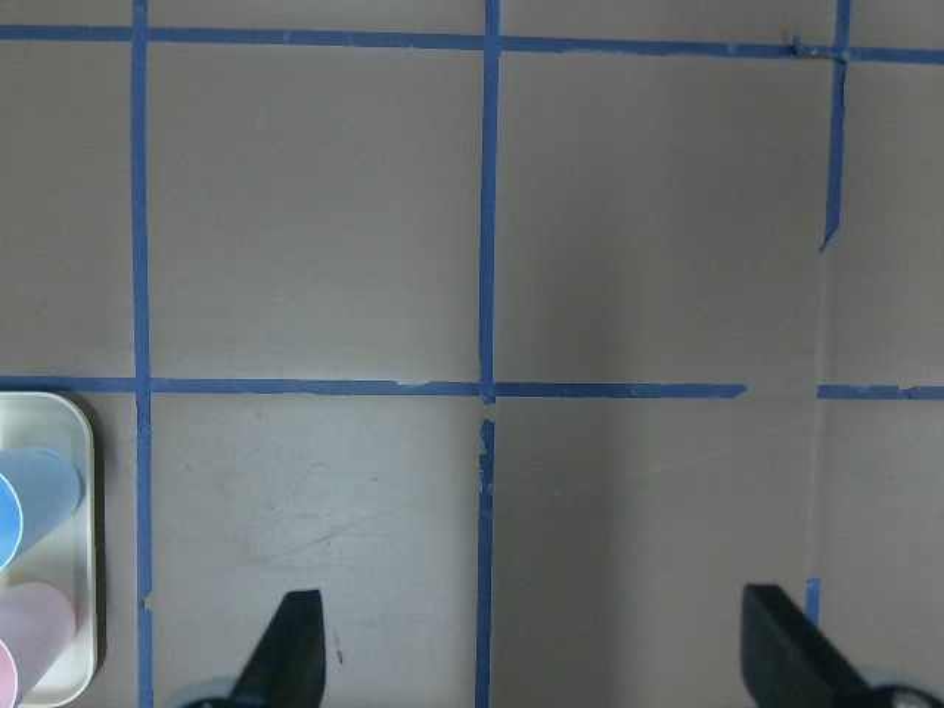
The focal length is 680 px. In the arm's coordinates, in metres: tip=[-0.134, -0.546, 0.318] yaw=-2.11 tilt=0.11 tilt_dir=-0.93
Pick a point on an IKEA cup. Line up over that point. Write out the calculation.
IKEA cup: at (40, 486)
Spot straight below the gripper: (479, 432)
Gap right in the image: about -0.273 m
Gap up in the image: about -0.019 m
Image right, in the arm's axes = (cos(yaw), sin(yaw)) = (cos(-2.11), sin(-2.11)) = (-0.513, -0.858)
Image up, in the arm's axes = (-sin(yaw), cos(yaw)) = (0.858, -0.513)
Move = gap right * image right + gap up * image up = -0.273 * (-0.513, -0.858) + (-0.019) * (0.858, -0.513) = (0.124, 0.244) m
Goal = tip + move = (-0.134, -0.546) + (0.124, 0.244) = (-0.010, -0.302) m
Length of the move = sqrt(0.124^2 + 0.244^2) = 0.274 m
Lined up before the move (within 0.02 m)? 0.274 >= 0.02, so no
